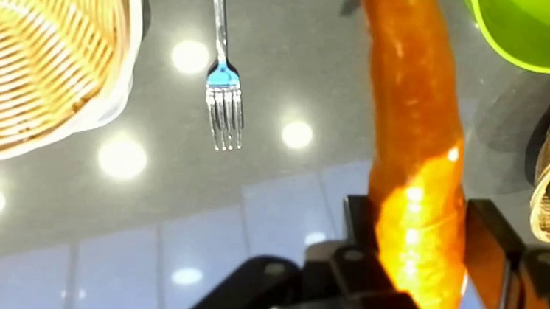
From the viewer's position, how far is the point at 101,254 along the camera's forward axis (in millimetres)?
548

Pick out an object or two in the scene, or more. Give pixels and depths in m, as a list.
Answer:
- carrot (413, 68): 0.146 m

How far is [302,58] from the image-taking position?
413mm

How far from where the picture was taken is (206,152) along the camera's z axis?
468 millimetres

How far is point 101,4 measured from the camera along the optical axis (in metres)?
0.255

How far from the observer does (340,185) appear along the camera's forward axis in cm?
52.9

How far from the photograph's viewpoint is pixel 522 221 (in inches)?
25.05

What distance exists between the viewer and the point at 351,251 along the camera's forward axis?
0.409ft

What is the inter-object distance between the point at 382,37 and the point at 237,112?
0.974ft

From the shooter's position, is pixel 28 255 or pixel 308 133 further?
pixel 28 255

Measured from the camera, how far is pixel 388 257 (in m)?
0.159

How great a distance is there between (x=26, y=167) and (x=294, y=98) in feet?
0.722

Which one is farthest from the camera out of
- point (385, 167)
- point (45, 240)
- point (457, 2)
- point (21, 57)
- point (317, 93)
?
point (45, 240)

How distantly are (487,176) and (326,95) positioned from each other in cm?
22.9

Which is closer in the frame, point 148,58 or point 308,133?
point 148,58

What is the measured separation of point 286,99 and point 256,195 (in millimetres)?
119

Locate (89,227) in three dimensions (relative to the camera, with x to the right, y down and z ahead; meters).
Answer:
(-0.170, 0.068, 0.515)

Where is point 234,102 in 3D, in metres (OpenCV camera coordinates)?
(-0.031, -0.040, 0.430)
